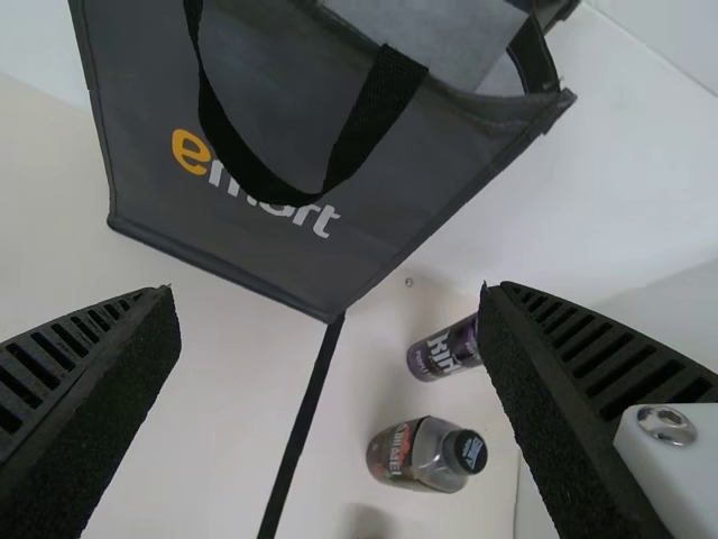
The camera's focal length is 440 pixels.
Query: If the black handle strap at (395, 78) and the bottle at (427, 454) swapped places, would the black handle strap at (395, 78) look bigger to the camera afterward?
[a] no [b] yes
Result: [a]
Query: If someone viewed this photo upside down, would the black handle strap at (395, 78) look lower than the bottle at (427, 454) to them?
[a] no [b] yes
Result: [b]
